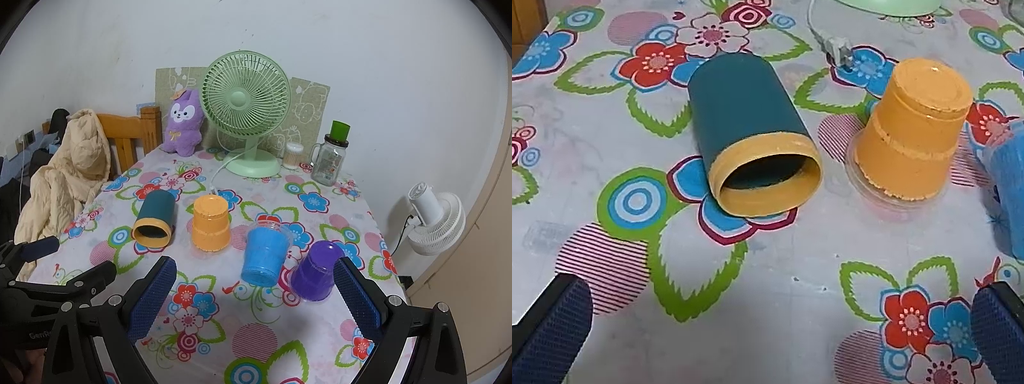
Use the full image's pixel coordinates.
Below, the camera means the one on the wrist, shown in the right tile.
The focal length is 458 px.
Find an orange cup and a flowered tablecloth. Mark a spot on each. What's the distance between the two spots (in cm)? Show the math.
Orange cup: pixel (911, 130), depth ≈ 26.1 cm
Flowered tablecloth: pixel (773, 298), depth ≈ 24.3 cm
Offset in the image plane ≈ 12.3 cm
Depth offset = 26.1 − 24.3 = 1.8 cm
Distance = √(offset in the image plane² + depth offset²) = √(12.3² + 1.8²) = 12.4 cm
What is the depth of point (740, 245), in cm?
26.5
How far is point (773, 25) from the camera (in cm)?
45.0
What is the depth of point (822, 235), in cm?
27.6
